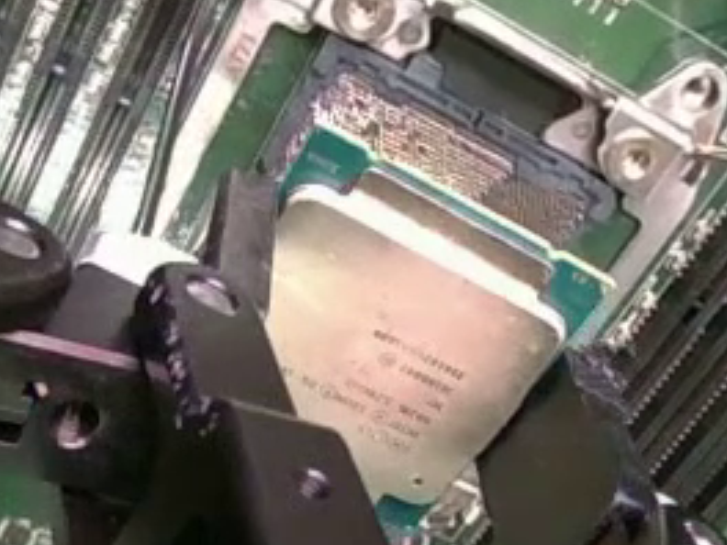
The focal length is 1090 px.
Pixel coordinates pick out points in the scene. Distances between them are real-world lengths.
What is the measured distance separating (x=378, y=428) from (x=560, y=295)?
0.103 ft

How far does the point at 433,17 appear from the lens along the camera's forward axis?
161mm

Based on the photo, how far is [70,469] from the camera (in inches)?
4.11

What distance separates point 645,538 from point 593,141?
6.9 centimetres

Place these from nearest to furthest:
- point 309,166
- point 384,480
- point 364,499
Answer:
1. point 364,499
2. point 309,166
3. point 384,480

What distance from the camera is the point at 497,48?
0.528 ft

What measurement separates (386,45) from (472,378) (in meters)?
0.05

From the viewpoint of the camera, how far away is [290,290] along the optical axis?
14.3 cm

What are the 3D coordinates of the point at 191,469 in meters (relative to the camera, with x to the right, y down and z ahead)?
(-0.014, 0.017, 0.090)

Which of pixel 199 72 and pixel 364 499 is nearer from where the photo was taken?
pixel 364 499

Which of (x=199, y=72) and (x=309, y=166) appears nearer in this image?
(x=309, y=166)

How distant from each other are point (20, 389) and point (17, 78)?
72 mm

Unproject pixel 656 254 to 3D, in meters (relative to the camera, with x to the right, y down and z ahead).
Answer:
(0.047, -0.003, 0.179)

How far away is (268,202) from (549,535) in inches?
2.14

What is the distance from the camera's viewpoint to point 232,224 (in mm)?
130

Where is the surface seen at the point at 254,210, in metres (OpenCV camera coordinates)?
(-0.013, -0.007, 0.135)

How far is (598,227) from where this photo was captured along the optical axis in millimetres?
175

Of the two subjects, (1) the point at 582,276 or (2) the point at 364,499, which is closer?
(2) the point at 364,499

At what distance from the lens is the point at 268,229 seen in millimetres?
132

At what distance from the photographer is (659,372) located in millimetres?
186

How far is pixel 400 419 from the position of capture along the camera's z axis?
153 millimetres

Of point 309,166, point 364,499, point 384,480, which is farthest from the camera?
point 384,480

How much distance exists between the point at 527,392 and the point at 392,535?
35 mm
